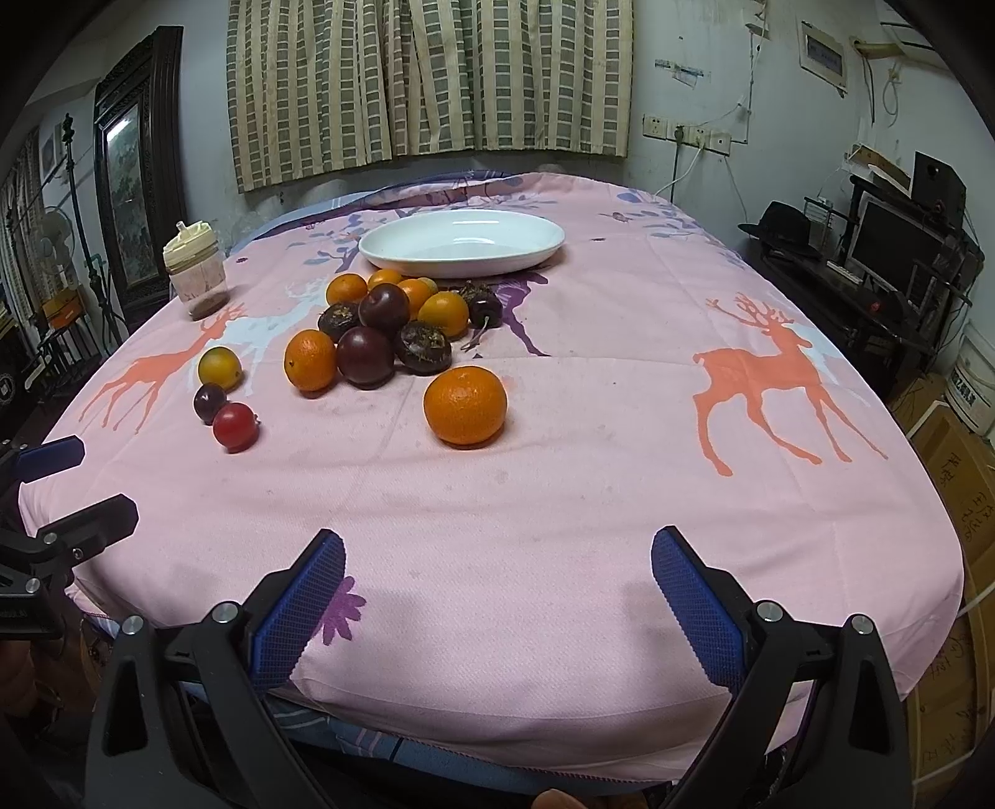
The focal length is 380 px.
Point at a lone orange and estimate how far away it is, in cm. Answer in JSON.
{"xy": [466, 406], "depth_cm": 19.6}
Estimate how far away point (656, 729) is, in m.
0.10
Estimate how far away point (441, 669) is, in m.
0.12
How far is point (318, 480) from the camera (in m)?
0.19
